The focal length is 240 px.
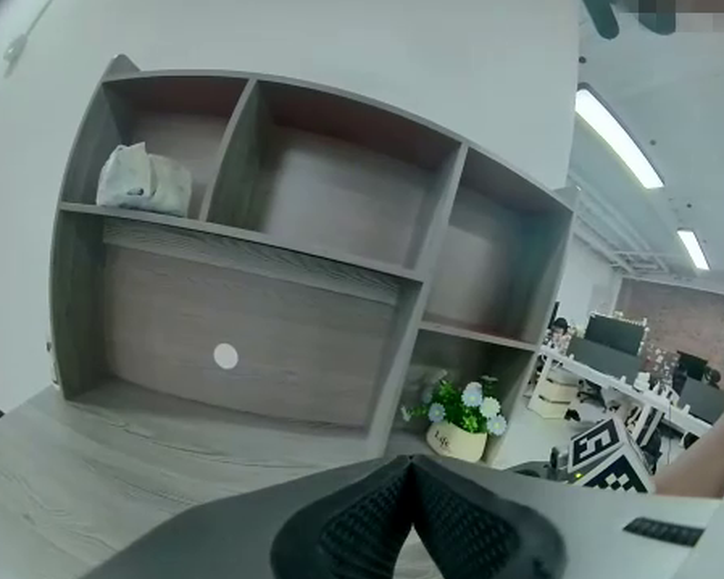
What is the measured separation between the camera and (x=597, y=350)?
1658mm

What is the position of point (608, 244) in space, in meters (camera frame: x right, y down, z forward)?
(4.077, -0.965, 2.827)

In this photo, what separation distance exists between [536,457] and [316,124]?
2442mm

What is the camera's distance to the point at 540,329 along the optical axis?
38.0cm

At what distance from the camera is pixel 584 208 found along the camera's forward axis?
254.9 cm

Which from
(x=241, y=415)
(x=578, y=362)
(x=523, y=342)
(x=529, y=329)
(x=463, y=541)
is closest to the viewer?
(x=463, y=541)

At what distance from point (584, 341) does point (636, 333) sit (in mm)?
592

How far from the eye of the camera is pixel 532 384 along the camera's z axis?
262.9cm

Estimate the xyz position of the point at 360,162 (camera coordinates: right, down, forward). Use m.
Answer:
(-0.010, -0.241, 0.449)

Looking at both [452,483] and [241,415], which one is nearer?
[452,483]

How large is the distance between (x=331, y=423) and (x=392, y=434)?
14.1 centimetres

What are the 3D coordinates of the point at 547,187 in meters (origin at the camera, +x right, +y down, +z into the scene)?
(0.316, -0.197, 0.344)

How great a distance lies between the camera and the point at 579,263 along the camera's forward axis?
10.133 ft

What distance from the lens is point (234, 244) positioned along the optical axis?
0.430 meters

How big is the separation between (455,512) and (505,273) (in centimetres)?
53.8

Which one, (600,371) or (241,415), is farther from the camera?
(600,371)

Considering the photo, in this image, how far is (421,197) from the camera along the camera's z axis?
462 mm

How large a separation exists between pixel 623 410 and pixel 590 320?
3.510 ft

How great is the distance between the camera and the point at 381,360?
475mm

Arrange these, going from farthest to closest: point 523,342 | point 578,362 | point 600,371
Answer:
1. point 578,362
2. point 600,371
3. point 523,342

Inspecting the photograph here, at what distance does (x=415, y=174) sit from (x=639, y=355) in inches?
98.57

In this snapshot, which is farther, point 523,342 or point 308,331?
point 308,331

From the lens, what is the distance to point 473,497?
0.167ft
